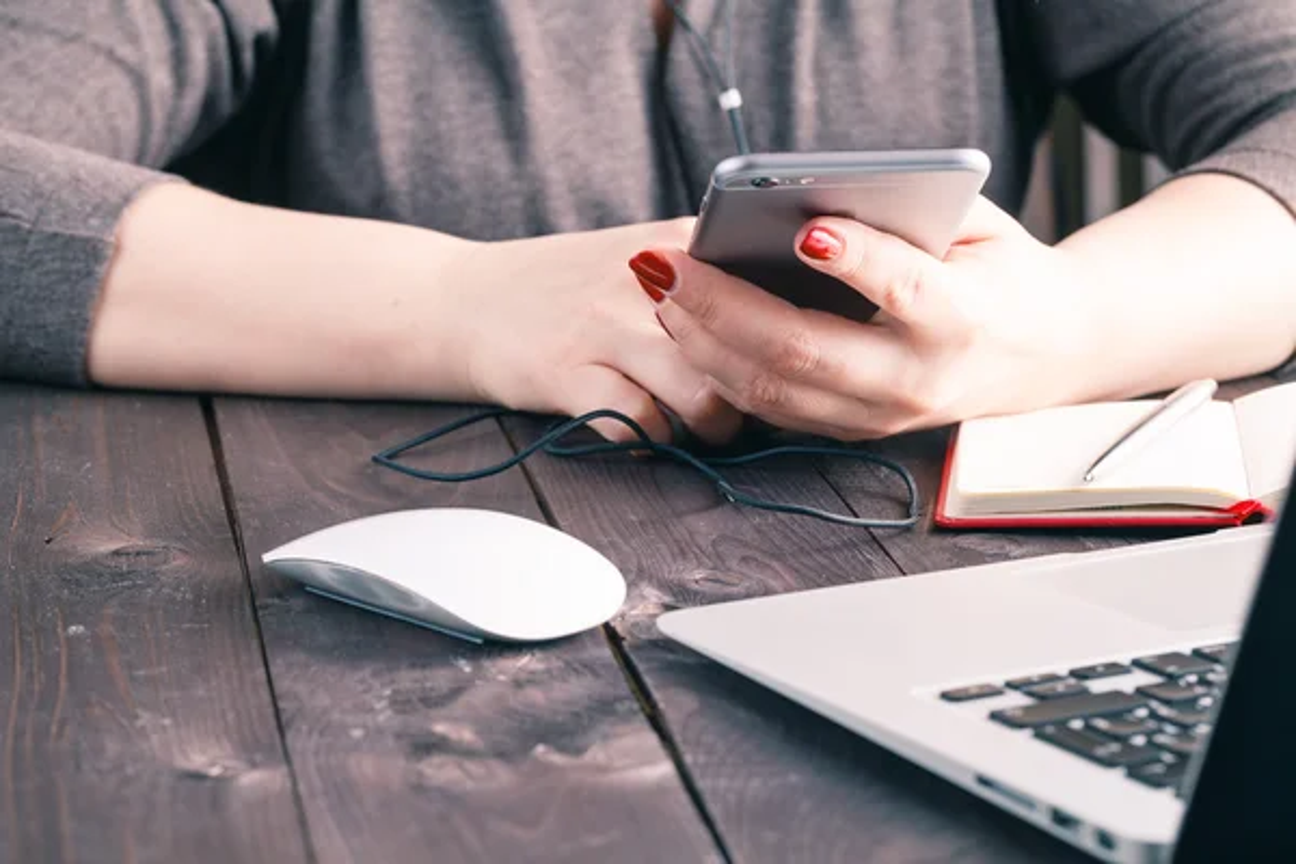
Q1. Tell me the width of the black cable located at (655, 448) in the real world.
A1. It measures about 4 millimetres.

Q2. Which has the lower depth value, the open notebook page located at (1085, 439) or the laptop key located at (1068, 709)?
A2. the laptop key

